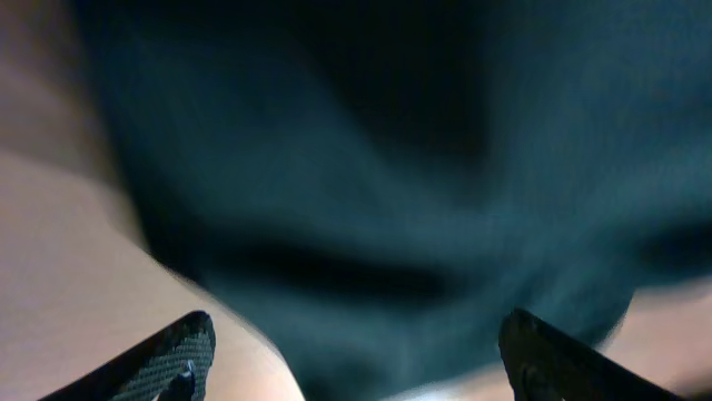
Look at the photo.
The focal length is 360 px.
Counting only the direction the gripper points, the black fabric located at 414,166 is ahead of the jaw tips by 3 cm.
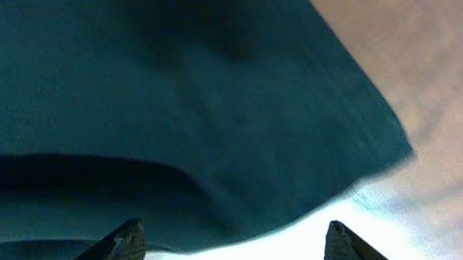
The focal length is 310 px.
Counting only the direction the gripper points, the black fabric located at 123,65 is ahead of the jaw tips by 10 cm.
